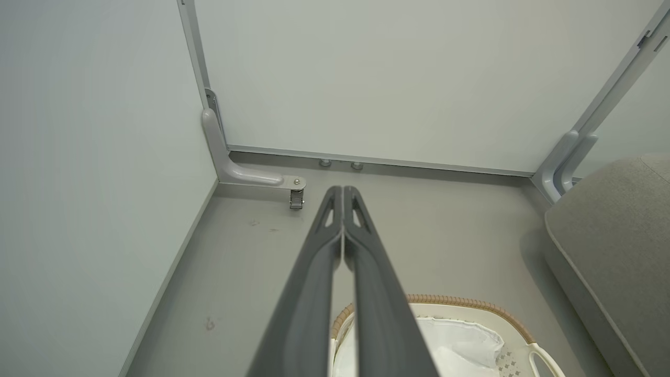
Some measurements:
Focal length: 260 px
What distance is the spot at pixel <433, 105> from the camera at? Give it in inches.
About 24.3 inches.

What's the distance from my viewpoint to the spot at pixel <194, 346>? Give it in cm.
About 42.1 centimetres.

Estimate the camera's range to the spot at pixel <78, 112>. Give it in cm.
About 23.3 centimetres.

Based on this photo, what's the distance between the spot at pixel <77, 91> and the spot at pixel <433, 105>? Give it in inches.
About 24.8 inches.

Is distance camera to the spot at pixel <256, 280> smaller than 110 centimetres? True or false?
True.

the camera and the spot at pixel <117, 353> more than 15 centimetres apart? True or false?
True.

